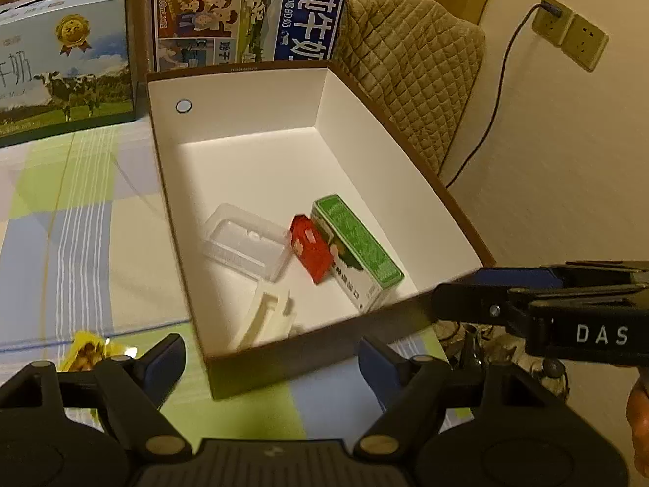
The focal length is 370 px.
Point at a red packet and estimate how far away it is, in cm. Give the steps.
Location: (311, 252)
Edge pixels: (292, 220), (328, 274)
Size in the image = √((328 - 292)² + (274 - 220)²) = 65 px
True size ≈ 6.6 cm
Distance = focal length × true size / size in the image = 370 × 6.6 / 65 = 37.6 cm
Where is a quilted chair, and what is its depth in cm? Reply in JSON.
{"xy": [409, 69], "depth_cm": 63.5}
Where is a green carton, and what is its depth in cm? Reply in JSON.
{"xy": [356, 247], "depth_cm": 33.6}
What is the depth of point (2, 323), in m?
0.298
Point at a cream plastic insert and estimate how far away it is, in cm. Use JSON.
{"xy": [265, 318], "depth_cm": 33.1}
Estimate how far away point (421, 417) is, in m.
0.068
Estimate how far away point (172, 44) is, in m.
0.468
